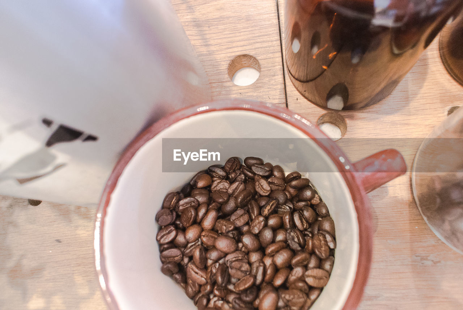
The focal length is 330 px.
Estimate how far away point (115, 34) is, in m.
0.115
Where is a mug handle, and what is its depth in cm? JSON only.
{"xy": [380, 168], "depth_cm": 13.4}
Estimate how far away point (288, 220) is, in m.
0.162
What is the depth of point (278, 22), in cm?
20.4
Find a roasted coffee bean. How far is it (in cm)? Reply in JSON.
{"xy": [258, 271], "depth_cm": 15.2}
